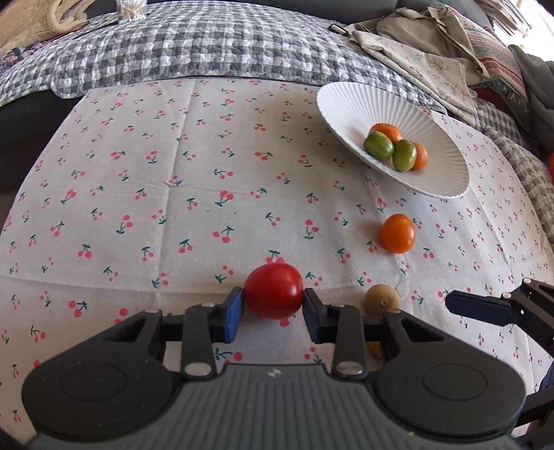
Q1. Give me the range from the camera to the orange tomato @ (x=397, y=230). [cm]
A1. 20.3

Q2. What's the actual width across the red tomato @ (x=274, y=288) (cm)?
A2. 3.4

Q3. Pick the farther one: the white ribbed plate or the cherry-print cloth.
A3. white ribbed plate

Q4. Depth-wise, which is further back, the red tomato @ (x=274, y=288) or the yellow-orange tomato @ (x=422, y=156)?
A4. yellow-orange tomato

